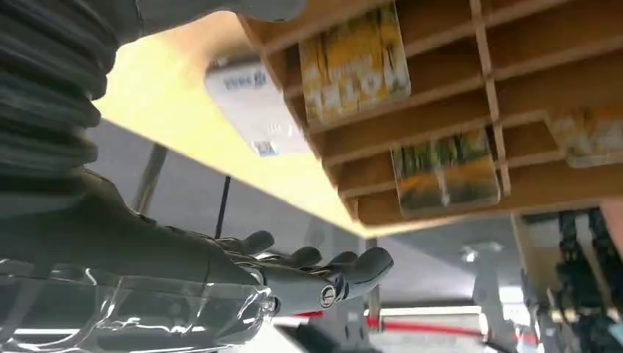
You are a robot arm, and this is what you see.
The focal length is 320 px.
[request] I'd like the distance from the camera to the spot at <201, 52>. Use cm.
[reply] 26.9 centimetres
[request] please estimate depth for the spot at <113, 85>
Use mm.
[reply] 308 millimetres
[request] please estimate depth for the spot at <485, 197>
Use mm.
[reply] 160 millimetres
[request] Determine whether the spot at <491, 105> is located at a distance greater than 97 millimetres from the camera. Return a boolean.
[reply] true
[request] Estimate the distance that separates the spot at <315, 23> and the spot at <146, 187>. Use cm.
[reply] 140.0 centimetres
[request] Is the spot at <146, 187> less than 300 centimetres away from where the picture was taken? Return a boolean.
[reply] true
